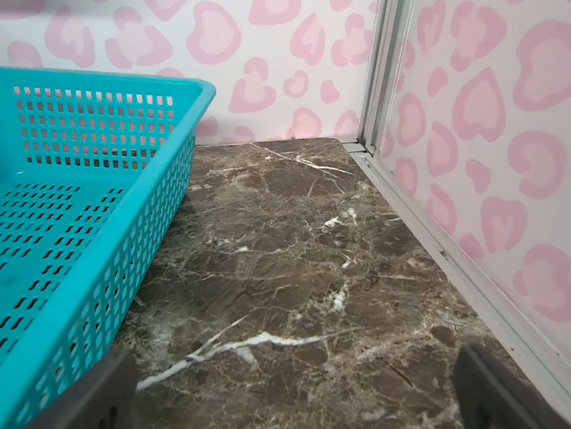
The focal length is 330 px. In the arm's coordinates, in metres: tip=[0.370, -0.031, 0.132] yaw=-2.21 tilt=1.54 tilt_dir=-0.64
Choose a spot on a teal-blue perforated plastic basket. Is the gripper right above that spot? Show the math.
Teal-blue perforated plastic basket: pixel (4, 182)
Spot straight below the gripper: below the picture
Gap right in the picture ≈ -0.307 m
Gap up in the picture ≈ 0.248 m
Picture right, in the arm's axes = (cos(yaw), sin(yaw)) = (cos(-2.21), sin(-2.21)) = (-0.597, -0.803)
Picture up, in the arm's axes = (-sin(yaw), cos(yaw)) = (0.803, -0.597)
Move = gap right × picture right + gap up × picture up = -0.307 × (-0.597, -0.803) + 0.248 × (0.803, -0.597) = (0.382, 0.098) m
Target = tip + move = (0.370, -0.031) + (0.382, 0.098) = (0.752, 0.067) m
Length of the move = √(0.382² + 0.098²) = 0.394 m
Lined up (within 0.02 m)? 0.394 ≥ 0.02, so no
